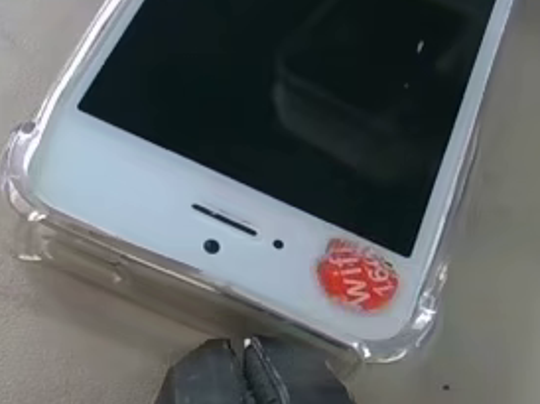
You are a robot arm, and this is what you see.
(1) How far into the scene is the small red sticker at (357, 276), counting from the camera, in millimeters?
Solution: Somewhere near 104 mm.
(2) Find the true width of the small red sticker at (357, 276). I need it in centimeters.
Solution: Approximately 1.1 cm.
